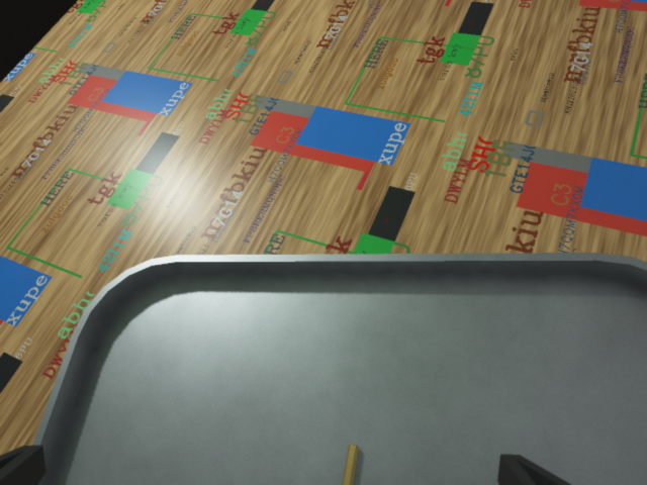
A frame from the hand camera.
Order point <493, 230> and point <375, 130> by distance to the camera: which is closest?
point <493, 230>
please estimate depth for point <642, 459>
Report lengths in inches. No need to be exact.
7in
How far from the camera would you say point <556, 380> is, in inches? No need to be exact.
8in
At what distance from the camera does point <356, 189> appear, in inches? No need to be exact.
10in
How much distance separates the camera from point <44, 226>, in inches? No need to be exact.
12in
